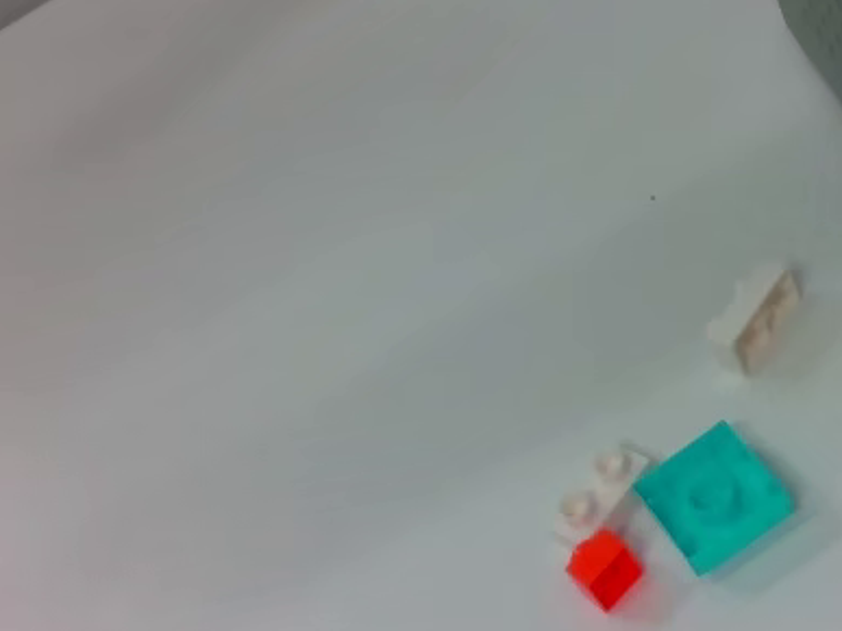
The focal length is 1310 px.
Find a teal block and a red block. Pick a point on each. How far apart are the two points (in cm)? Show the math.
Teal block: at (714, 497), depth ≈ 35.0 cm
Red block: at (603, 571), depth ≈ 34.2 cm
Gap across the image ≈ 3.5 cm
Depth gap = 35.0 - 34.2 = 0.8 cm
Straight-line distance = √(gap across the image² + depth gap²) = √(3.5² + 0.8²) = 3.6 cm
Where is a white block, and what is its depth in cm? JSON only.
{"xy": [599, 488], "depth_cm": 36.5}
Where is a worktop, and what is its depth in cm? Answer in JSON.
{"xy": [312, 288], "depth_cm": 47.9}
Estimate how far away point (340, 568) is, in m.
0.40
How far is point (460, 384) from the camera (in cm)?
42.2
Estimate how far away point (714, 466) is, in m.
0.35
